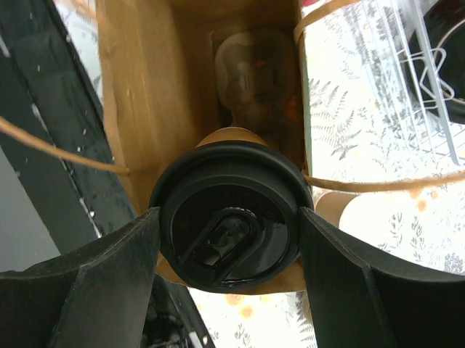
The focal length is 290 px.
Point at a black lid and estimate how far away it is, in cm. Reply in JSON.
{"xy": [229, 199], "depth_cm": 13.4}
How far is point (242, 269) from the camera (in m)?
0.15
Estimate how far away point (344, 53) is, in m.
0.47
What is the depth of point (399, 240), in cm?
56.4
